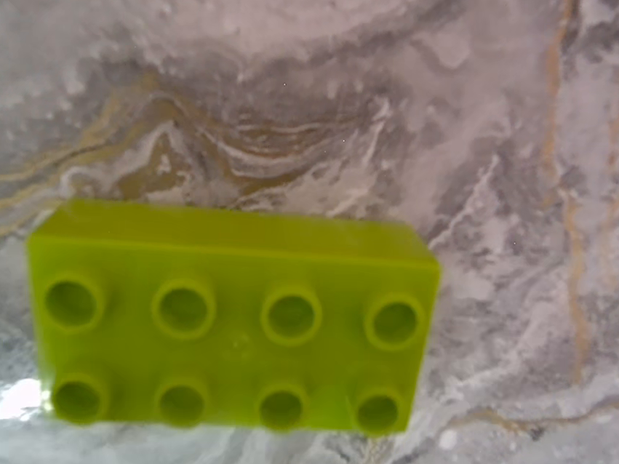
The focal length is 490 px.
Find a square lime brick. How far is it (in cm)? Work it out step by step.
Location: (227, 318)
Opposite edges: (33, 310), (429, 325)
Span in pixels = √((429 - 33)² + (325 - 310)²) = 396 px
Real span ≈ 6.1 cm
Distance = focal length · real span / span in pixels = 490 · 6.1 / 396 = 7.5 cm
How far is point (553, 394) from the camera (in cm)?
11.3
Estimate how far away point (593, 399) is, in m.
0.115
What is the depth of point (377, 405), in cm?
8.6
